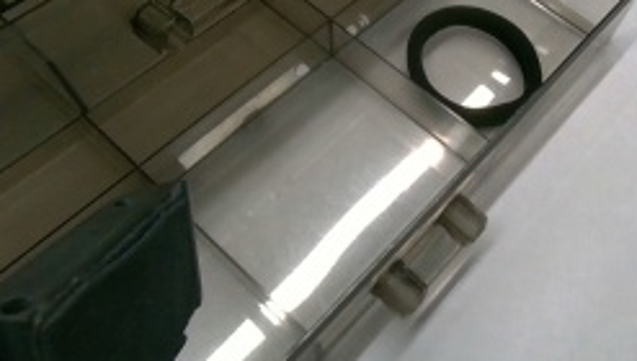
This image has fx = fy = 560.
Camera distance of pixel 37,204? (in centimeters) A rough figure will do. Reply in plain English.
Seen from the camera, pixel 37,204 lies at a depth of 17 centimeters.
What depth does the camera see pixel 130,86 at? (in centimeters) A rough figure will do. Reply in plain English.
The distance between the lens and pixel 130,86 is 18 centimeters.
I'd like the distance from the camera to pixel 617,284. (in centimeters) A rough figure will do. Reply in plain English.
The distance from the camera to pixel 617,284 is 15 centimeters.
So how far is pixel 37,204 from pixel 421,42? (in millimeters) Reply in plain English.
The direct distance between pixel 37,204 and pixel 421,42 works out to 126 millimeters.
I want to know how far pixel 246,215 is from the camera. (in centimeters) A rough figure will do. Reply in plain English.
Pixel 246,215 has a depth from the camera of 17 centimeters.
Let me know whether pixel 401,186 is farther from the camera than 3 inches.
yep
